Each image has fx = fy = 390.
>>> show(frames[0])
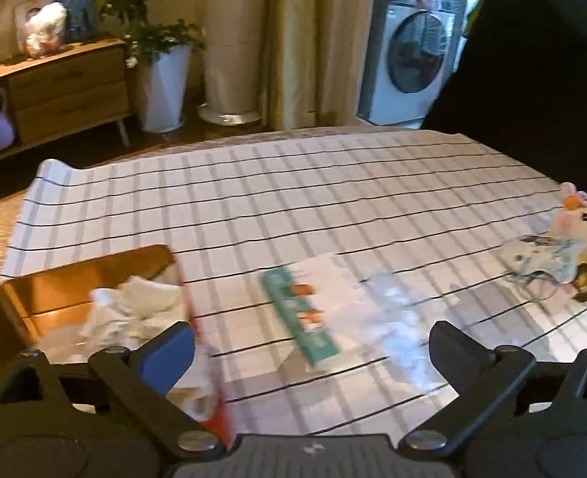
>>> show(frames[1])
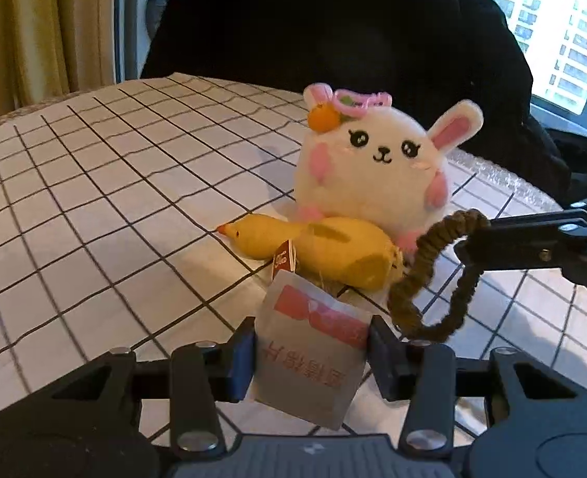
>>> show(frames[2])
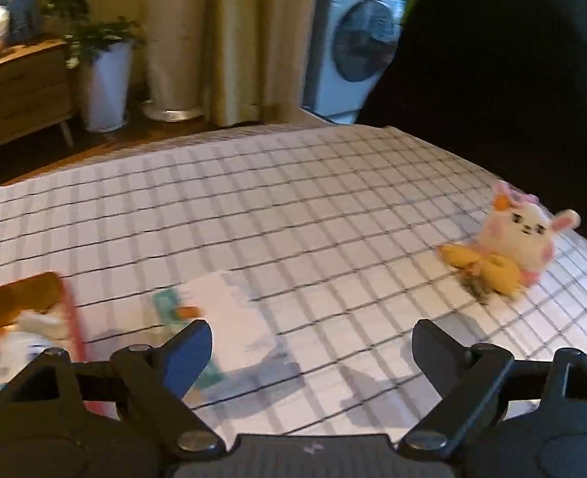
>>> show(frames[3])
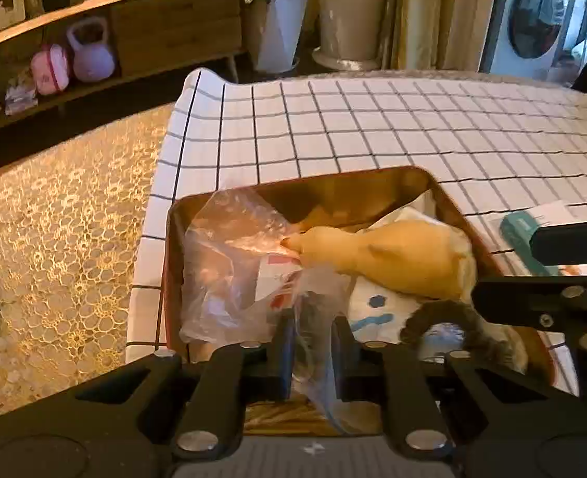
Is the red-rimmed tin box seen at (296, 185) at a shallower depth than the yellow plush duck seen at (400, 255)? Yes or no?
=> no
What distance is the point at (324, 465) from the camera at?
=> 0.05 metres
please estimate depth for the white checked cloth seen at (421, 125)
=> 0.43 metres
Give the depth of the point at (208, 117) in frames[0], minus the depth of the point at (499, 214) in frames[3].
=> 1.48 metres
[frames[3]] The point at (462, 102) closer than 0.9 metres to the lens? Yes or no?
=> yes
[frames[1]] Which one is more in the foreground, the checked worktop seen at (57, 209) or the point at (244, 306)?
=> the point at (244, 306)
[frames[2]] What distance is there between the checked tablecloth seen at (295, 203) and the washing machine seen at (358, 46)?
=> 1.63 metres
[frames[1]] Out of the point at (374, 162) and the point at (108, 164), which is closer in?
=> the point at (374, 162)
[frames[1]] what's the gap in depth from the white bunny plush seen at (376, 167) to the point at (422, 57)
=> 0.28 metres
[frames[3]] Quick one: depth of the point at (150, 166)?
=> 0.37 metres
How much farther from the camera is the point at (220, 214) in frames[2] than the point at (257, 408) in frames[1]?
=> 0.32 metres
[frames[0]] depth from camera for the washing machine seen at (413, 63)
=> 1.85 metres
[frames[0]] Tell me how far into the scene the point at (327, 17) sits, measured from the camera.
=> 1.47 metres
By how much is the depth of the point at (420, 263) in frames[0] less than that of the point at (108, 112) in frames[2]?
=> 1.10 metres
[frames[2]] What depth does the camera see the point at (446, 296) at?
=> 0.41 metres
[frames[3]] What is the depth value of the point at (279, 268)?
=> 0.22 metres
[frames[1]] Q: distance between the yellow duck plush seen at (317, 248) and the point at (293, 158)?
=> 0.16 metres
